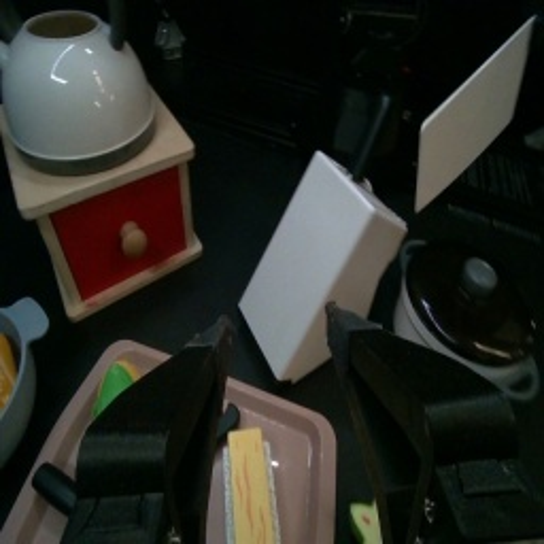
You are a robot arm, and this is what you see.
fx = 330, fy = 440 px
Question: How far away from the viewer does point [415, 313] sit? Tell me briefly.
Answer: Depth: 29.5 cm.

Question: Along the viewing direction, how far away is the white holder at [319, 266]? Tell me briefly.
Answer: Roughly 27.4 cm.

Question: how far past point [111, 251] is point [491, 239], depth-wise
Tell me briefly.
Answer: 12.2 cm behind.

Question: How far into the scene is point [279, 294], counting from the camera? Tell me briefly.
Answer: Maybe 30.1 cm.

Question: How far is point [279, 294] to the white holder at [319, 266]? Tell me briefly.
Answer: That's roughly 4.6 cm.

Question: When you look at this photo, can you tell me which of the two, point [15, 402] or point [307, 113], is positioned farther away from the camera that took it? Tell me briefly.
Answer: point [307, 113]

